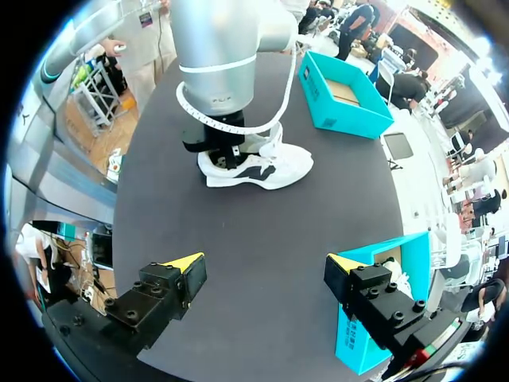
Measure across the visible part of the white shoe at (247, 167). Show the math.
Actual size ≈ 25.4 cm
Opposite edges: (206, 183), (300, 148)
Apparent size = √((300 - 206)² + (183 - 148)²) = 100 px
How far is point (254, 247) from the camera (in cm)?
38.8
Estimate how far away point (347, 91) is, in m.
0.638
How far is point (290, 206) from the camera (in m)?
0.431
